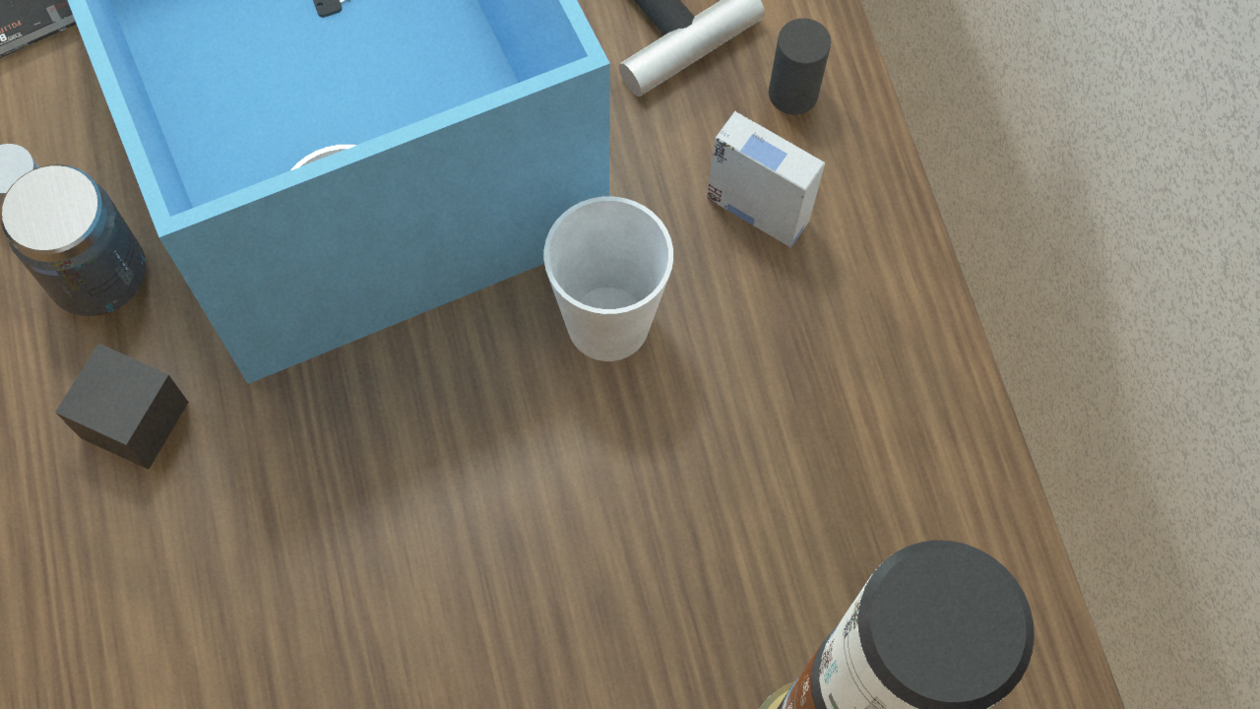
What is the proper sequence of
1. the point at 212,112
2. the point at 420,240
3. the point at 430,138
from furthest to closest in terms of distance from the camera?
the point at 212,112, the point at 420,240, the point at 430,138

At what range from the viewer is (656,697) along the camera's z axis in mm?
955

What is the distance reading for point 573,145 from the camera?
930 mm

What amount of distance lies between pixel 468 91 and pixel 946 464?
1.381ft

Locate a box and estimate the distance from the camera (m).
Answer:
(764, 178), 1.009 m

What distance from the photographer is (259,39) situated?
111.9 centimetres

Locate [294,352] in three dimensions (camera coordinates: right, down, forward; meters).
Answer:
(-0.217, -0.002, 1.014)

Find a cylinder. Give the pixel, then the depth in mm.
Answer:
(798, 66), 1048 mm

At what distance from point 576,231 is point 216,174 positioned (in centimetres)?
27.6

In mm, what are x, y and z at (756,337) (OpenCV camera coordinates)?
(84, -12, 1044)

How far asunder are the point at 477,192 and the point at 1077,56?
49.3cm

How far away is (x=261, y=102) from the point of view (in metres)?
1.100

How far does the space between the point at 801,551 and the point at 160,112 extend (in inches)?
21.18

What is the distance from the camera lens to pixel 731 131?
1.004m

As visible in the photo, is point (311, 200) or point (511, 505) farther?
point (511, 505)

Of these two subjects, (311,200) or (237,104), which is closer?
(311,200)

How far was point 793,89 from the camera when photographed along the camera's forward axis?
107.5cm

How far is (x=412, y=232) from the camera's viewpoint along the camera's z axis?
94.0 centimetres

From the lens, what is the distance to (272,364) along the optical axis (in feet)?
3.335
